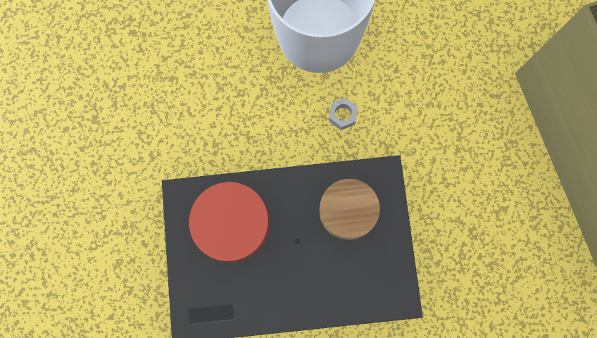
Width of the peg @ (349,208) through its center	3.9 cm
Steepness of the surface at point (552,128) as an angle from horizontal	90 deg
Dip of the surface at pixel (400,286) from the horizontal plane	0 deg
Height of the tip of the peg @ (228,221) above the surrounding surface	2.1 cm
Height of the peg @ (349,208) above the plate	1.7 cm
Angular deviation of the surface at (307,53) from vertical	3 deg
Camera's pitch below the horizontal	80 deg
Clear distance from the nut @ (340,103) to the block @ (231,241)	2.8 cm
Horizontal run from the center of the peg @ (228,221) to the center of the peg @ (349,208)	7.8 cm
